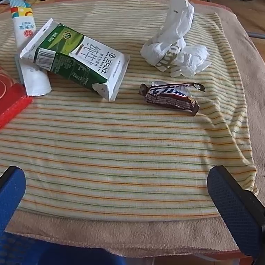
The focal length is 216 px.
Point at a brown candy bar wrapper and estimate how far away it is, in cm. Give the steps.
Pixel: (170, 96)
Edge pixels: (141, 84), (193, 98)
Size in the image = sqrt((193 - 141)**2 + (98 - 84)**2) = 54 px
True size ~ 7.2 cm
Distance = focal length * true size / size in the image = 216 * 7.2 / 54 = 28.8 cm
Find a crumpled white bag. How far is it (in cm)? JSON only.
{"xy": [174, 47], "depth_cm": 29.8}
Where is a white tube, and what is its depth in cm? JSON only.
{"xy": [25, 28], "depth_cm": 29.9}
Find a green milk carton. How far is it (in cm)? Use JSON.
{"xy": [76, 57], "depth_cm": 27.3}
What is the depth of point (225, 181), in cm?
8.5
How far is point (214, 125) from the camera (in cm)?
24.7
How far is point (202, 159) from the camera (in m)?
0.229
